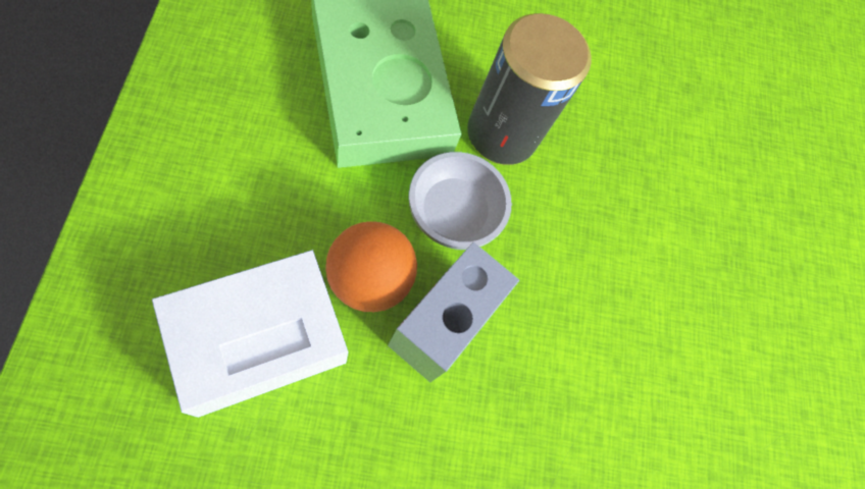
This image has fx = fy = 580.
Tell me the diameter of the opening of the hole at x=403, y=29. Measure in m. 0.02 meters
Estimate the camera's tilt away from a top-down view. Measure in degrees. 22 deg
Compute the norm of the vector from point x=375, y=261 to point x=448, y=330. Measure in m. 0.07 meters
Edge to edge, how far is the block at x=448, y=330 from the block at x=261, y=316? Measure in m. 0.03 meters
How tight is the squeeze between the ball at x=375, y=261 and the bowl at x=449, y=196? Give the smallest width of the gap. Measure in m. 0.02 meters
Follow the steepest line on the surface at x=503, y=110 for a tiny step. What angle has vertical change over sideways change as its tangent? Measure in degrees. 90 deg
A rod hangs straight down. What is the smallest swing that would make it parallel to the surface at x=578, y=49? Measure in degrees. 90 deg
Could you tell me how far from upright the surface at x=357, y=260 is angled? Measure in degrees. 67 deg
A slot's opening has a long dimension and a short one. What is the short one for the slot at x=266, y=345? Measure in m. 0.02 meters
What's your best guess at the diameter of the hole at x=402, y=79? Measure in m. 0.05 meters
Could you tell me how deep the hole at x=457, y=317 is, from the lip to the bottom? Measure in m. 0.04 meters
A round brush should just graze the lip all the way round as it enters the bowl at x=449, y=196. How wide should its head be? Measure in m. 0.08 meters
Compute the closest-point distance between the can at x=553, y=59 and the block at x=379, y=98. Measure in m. 0.02 meters
